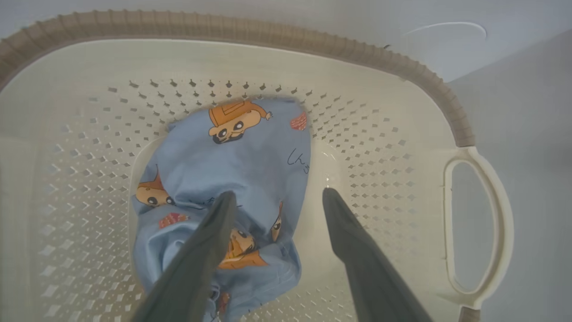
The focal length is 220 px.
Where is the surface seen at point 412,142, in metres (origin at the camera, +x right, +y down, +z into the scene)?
(0.110, -0.011, 0.188)

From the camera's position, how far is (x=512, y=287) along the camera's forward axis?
322 mm

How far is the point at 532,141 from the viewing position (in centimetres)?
35.3

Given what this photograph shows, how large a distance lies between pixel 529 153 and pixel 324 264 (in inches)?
15.71

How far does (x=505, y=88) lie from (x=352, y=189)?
339mm

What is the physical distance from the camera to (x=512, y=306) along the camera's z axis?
1.049 ft

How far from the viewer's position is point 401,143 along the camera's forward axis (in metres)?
0.197

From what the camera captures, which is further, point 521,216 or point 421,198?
point 521,216

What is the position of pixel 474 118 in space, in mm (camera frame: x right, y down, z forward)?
(298, -58, 336)

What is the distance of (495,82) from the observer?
0.348 meters

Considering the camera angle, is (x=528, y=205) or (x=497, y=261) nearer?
(x=497, y=261)

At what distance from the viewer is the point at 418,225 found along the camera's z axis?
0.198 meters

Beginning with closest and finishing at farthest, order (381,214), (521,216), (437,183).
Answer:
1. (437,183)
2. (381,214)
3. (521,216)

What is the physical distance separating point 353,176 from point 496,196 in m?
0.133

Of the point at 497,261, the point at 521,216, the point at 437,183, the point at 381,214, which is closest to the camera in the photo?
the point at 497,261

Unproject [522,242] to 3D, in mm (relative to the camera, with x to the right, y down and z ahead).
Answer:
(379, 139, 329)

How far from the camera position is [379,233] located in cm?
24.0

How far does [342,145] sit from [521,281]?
15.19 inches

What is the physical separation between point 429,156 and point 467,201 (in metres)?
0.216

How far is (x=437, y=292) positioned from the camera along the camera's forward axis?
17.5cm

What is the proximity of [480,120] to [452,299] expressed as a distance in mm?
299

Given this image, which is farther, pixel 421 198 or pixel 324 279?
pixel 324 279

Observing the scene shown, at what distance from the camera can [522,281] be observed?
32.6 cm
